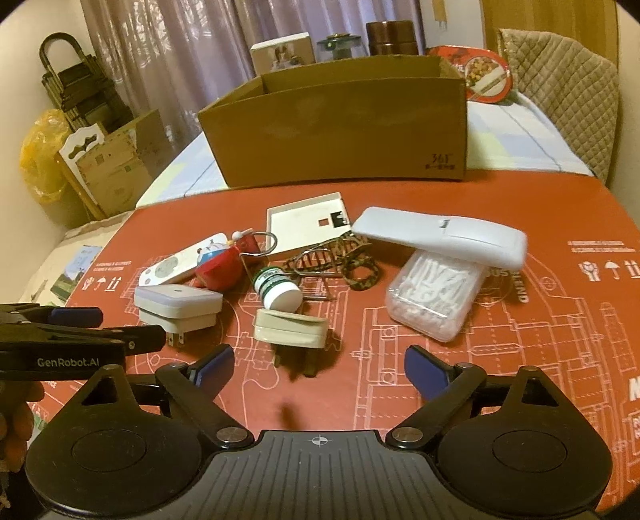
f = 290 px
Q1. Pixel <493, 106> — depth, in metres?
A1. roughly 0.485m

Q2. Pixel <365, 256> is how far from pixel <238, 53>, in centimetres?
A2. roughly 156.8cm

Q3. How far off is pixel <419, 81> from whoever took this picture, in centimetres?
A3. roughly 24.5cm

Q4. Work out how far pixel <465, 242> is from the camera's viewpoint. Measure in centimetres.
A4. roughly 19.5cm

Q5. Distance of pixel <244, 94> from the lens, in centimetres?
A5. roughly 41.6cm

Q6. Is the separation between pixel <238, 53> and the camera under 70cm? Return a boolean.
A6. false

